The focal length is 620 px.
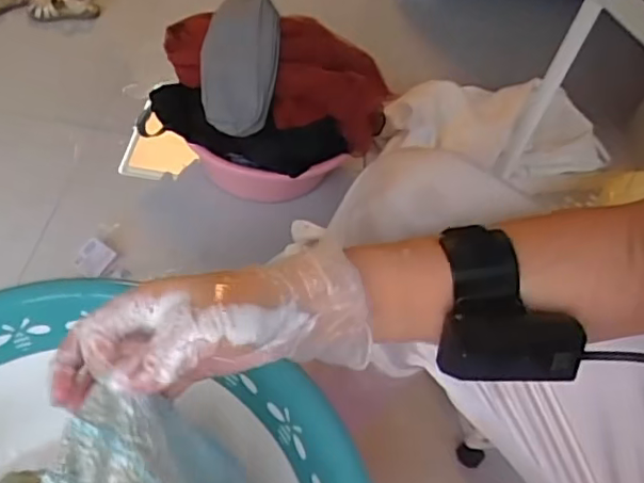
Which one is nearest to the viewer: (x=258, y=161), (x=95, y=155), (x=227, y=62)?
(x=227, y=62)

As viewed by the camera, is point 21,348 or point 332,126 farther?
point 332,126

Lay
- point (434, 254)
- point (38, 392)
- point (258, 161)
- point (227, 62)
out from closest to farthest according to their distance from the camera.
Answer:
1. point (434, 254)
2. point (38, 392)
3. point (227, 62)
4. point (258, 161)

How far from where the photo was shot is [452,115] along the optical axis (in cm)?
120.3

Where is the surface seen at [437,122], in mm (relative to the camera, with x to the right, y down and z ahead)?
(205, -222, 1197)

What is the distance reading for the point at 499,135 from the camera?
1.211 meters

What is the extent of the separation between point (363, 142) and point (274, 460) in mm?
651

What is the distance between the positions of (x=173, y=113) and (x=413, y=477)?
0.636m

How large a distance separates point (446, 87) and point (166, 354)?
3.521ft

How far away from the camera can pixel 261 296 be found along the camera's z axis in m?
0.325

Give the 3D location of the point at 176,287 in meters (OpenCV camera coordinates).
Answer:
(-0.078, 0.024, 0.323)

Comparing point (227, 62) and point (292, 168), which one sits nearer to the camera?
point (227, 62)

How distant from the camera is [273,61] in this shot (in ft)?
2.906

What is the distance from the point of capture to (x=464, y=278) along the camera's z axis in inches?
14.37

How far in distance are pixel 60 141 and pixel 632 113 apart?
3.566 ft

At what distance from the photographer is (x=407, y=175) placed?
1.534ft

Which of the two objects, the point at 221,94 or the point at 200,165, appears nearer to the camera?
the point at 221,94

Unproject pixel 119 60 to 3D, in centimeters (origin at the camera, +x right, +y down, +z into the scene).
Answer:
(-41.0, -36.9, 120.4)

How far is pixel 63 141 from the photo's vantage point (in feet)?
3.469

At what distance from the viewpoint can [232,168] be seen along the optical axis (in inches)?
37.63

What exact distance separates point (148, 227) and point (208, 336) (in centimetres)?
69.8

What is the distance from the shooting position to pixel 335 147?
0.989m

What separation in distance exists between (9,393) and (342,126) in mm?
638
